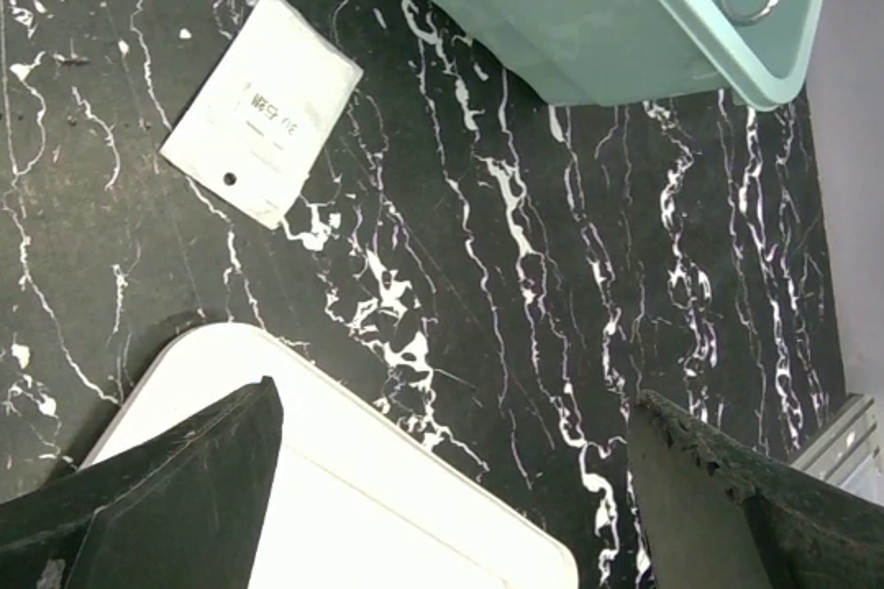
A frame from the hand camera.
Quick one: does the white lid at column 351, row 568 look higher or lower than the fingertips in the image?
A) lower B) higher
A
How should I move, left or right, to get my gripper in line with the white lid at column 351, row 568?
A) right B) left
B
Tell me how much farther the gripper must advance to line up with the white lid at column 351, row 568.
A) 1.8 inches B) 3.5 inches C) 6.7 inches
A
